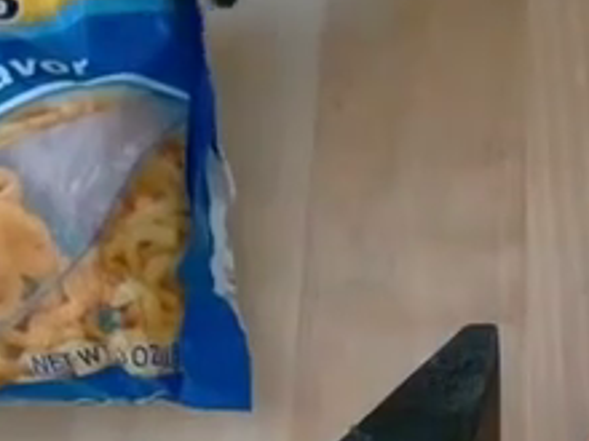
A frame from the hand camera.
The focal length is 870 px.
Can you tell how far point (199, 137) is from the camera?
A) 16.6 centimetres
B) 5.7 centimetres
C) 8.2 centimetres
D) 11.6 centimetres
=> A
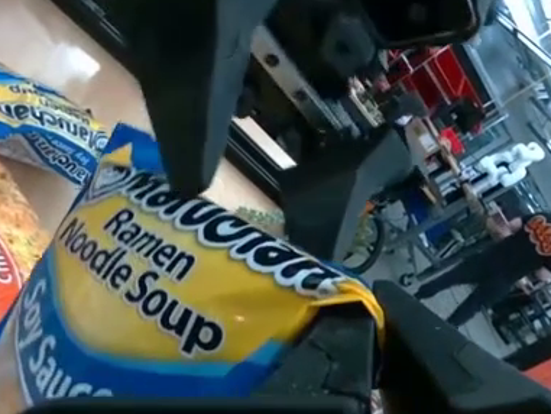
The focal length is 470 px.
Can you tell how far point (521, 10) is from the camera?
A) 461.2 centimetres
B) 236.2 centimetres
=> A
